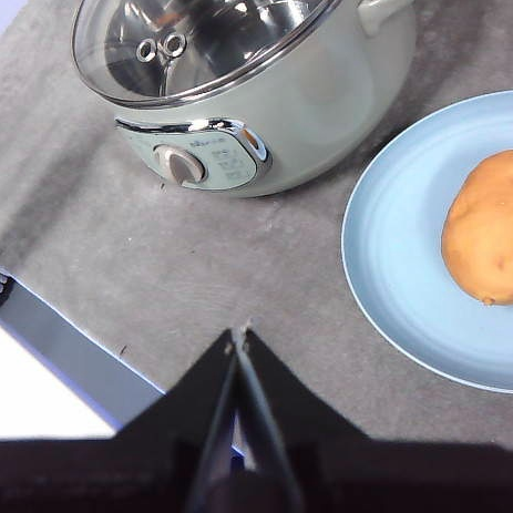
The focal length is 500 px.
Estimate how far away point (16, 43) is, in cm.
74.8
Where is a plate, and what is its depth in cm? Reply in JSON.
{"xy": [396, 259], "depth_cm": 34.2}
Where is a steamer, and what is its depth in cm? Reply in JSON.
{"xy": [318, 104], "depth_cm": 32.6}
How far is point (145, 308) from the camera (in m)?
0.428
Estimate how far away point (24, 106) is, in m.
0.657
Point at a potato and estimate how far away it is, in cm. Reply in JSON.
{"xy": [505, 226], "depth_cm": 26.8}
